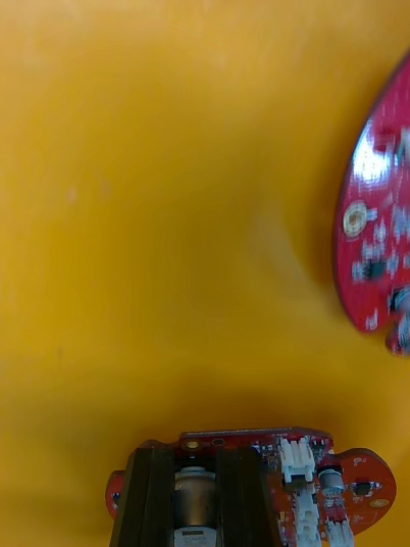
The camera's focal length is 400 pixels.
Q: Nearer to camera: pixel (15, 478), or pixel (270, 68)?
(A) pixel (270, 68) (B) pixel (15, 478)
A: A
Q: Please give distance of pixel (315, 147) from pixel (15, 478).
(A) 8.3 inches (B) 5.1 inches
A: B
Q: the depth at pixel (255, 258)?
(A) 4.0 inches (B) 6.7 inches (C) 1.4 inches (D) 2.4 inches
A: A
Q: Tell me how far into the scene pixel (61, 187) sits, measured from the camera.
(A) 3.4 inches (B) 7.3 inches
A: A
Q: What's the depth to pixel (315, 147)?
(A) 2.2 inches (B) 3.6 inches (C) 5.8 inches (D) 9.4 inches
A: B
